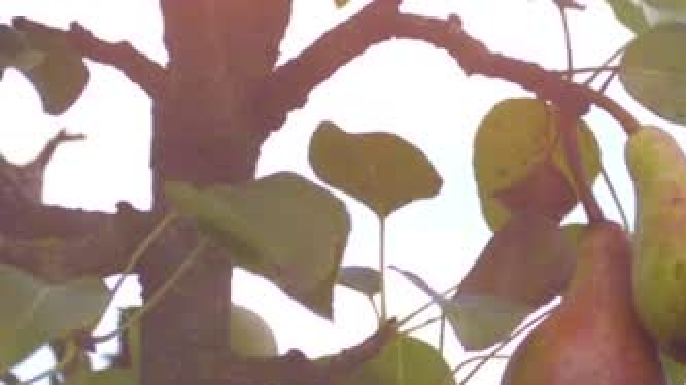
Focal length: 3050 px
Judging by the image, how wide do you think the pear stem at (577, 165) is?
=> 0.2 inches.
